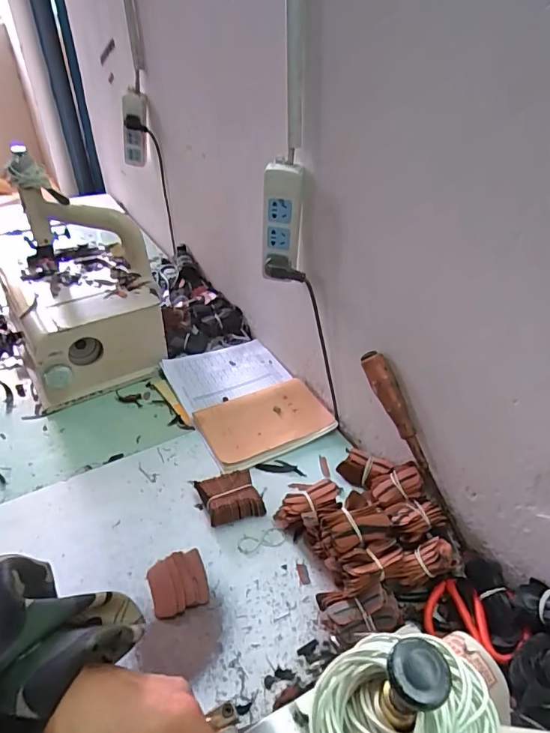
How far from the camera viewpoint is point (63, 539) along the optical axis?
61.8 cm

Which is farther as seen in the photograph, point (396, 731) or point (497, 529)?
point (497, 529)

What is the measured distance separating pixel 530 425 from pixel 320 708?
0.361 m

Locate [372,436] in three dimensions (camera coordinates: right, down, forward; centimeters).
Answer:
(15.0, 10.7, 71.7)

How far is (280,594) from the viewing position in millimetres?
567

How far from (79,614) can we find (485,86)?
559 millimetres

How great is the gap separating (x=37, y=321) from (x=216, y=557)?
1.696 ft

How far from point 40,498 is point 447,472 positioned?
559 mm

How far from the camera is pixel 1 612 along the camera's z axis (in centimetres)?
27.5

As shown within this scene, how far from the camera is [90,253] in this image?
0.970 metres

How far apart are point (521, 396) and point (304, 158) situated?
421 mm

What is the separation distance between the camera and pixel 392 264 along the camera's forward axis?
0.668m

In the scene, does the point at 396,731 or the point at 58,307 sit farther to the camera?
the point at 58,307

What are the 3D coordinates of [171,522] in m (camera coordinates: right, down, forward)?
(-0.141, 0.214, 0.642)

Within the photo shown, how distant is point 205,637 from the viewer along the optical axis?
52.6 centimetres

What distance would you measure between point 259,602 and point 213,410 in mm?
314

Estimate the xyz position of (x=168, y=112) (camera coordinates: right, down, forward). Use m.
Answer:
(-0.223, -0.534, 0.984)

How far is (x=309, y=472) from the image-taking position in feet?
2.341

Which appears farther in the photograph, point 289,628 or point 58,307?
point 58,307

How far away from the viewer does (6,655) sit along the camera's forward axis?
26.2 cm

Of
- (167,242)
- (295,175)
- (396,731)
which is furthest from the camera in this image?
(167,242)

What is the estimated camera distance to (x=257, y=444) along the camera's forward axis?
0.746 m

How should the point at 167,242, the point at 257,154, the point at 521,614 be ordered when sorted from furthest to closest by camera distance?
the point at 167,242 → the point at 257,154 → the point at 521,614
